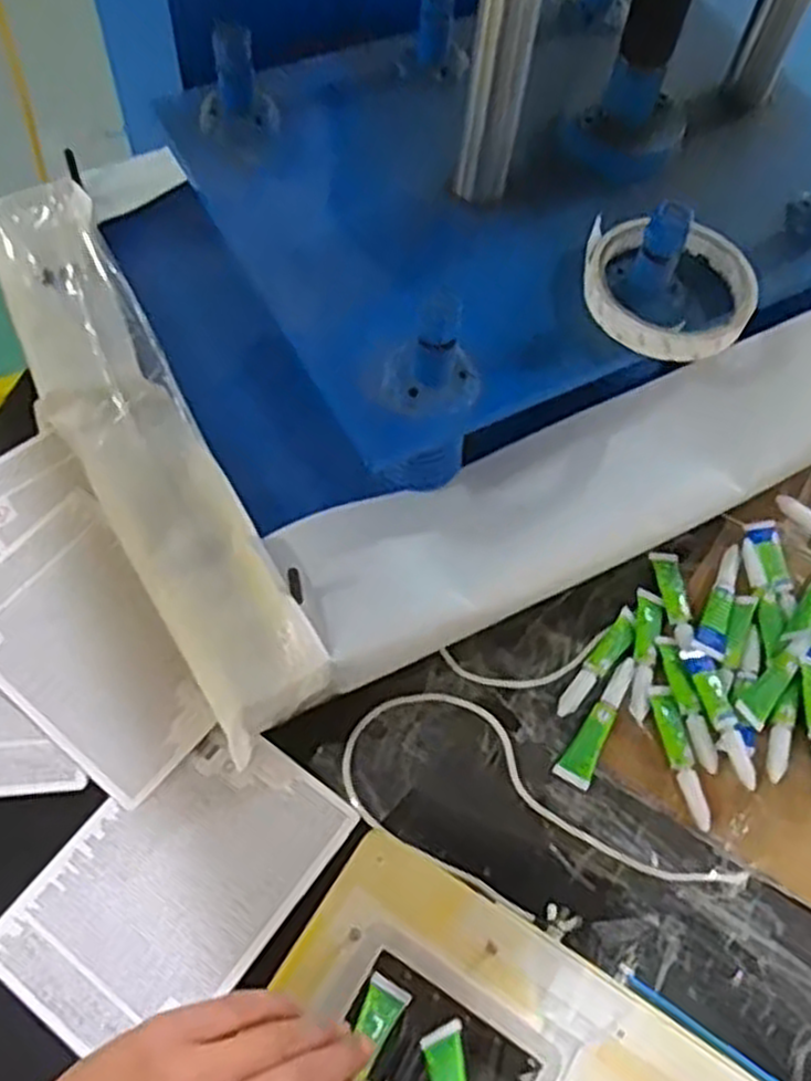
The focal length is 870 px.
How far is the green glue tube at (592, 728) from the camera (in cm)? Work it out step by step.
Endpoints: (633, 659), (561, 779)
Physical size ≈ 8.1 cm
Size in the image = √((633 − 561)² + (779 − 659)²) = 140 px
Depth = focal length × physical size ÷ size in the image = 870 × 8.1 ÷ 140 = 50.3 cm
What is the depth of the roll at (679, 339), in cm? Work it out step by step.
Endpoints: (582, 289), (759, 289)
Physical size ≈ 9.5 cm
Size in the image = 759 − 582 = 177 px
Depth = focal length × physical size ÷ size in the image = 870 × 9.5 ÷ 177 = 46.7 cm
